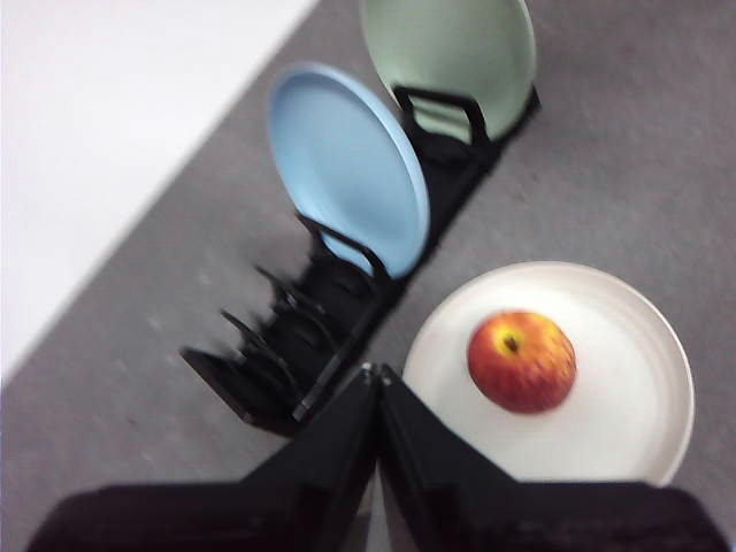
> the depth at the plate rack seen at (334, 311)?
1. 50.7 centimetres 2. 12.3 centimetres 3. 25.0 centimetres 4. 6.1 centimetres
1
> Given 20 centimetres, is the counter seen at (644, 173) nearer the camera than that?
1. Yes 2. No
2
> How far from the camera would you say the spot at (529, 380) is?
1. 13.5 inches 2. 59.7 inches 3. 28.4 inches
1
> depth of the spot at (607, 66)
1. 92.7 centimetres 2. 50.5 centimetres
2
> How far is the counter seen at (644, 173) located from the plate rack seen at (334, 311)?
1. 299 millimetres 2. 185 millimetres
1
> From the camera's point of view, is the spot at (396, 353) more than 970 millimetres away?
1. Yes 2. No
2
